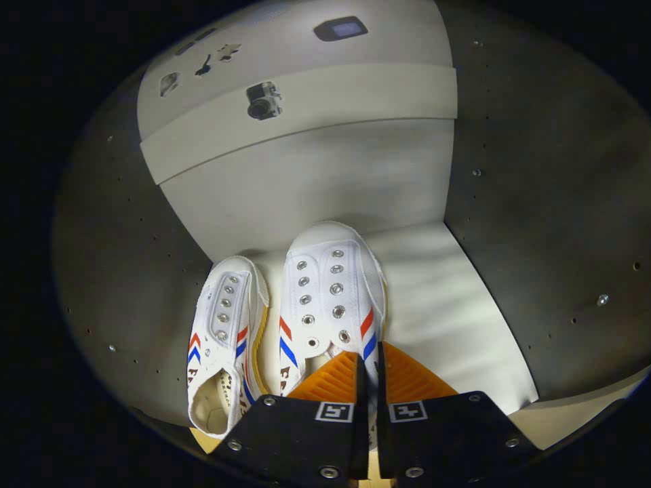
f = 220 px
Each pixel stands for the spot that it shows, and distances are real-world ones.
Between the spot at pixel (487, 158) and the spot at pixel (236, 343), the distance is 271 mm.
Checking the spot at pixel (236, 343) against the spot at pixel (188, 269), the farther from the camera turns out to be the spot at pixel (188, 269).
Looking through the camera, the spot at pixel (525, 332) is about 109 mm away.
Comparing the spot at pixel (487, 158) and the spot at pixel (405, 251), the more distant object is the spot at pixel (405, 251).
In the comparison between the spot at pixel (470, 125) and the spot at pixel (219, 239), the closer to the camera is the spot at pixel (470, 125).
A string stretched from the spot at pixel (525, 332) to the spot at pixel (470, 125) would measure 210 mm.
